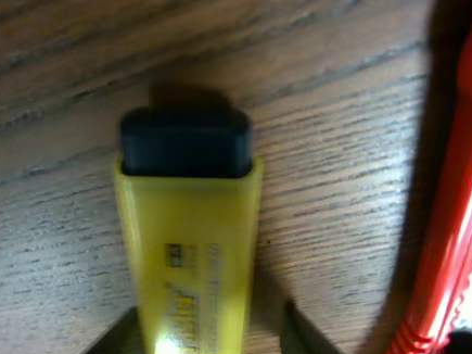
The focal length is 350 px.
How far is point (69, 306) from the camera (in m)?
0.098
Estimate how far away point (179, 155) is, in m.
0.057
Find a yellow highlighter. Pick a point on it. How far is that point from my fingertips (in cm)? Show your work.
Where the fingertips would meet: pixel (214, 323), depth ≈ 9.5 cm
Yellow highlighter: pixel (188, 172), depth ≈ 5.8 cm
Ahead = object depth − fingertip depth = 5.8 − 9.5 = -3.7 cm
Right of the fingertips ≈ -0.4 cm
Down from the fingertips ≈ -3.8 cm
Total distance = √(ahead² + right² + down²) = √((-3.7)² + (-0.4)² + (-3.8)²) = 5.3 cm
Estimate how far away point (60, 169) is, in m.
0.075
